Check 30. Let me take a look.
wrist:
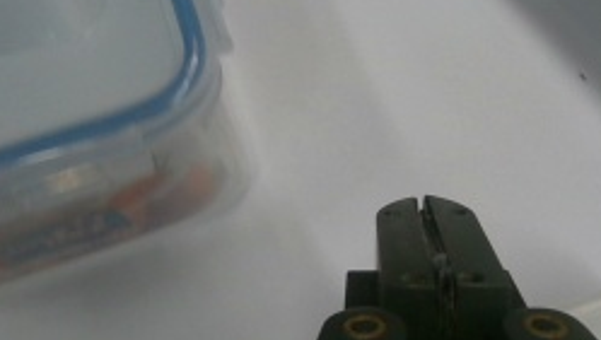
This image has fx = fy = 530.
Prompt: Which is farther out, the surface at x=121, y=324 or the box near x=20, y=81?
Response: box near x=20, y=81

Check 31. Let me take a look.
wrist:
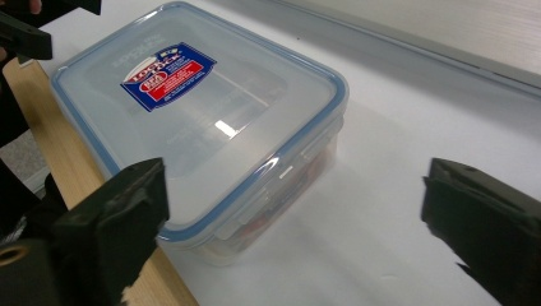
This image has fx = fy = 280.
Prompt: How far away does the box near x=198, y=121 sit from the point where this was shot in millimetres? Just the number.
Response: 161

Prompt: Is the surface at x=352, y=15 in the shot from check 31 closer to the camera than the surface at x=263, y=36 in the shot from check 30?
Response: no

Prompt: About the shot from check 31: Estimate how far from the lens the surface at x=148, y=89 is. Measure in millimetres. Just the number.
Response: 183

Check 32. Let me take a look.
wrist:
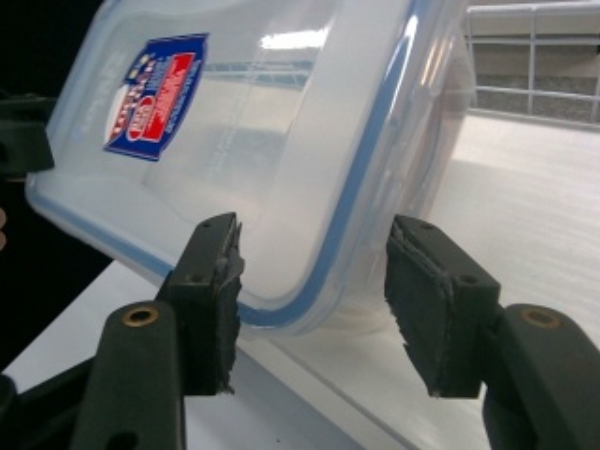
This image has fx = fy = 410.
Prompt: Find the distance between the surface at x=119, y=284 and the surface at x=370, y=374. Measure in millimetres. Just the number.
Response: 368

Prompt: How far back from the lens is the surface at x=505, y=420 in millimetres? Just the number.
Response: 64

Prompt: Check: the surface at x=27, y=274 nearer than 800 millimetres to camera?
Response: no

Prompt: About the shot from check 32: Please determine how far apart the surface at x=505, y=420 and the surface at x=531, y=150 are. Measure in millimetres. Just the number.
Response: 418

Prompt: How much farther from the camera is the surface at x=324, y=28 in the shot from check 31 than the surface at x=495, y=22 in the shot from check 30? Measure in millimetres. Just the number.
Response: 93

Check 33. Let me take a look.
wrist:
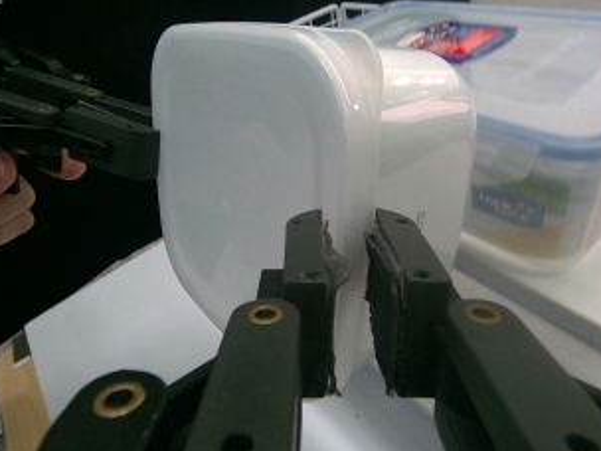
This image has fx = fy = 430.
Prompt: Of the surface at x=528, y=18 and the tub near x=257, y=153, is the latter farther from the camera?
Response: no

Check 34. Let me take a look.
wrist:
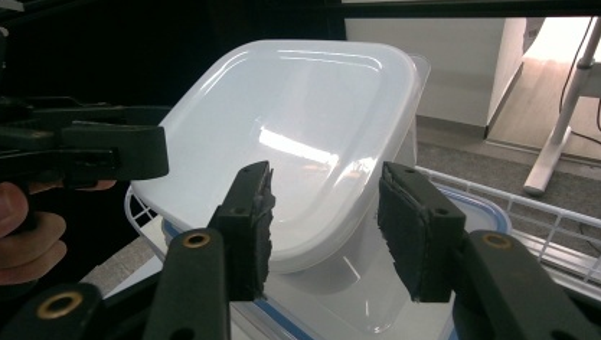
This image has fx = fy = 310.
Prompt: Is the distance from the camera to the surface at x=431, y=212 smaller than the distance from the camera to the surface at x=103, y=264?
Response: yes

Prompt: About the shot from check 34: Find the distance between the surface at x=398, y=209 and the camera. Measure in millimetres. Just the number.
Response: 86

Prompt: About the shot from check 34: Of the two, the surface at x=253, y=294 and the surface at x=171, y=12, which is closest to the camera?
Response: surface at x=253, y=294

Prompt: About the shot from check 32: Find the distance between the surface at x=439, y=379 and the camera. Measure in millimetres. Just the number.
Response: 77

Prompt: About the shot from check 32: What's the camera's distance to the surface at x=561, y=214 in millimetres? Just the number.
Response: 363

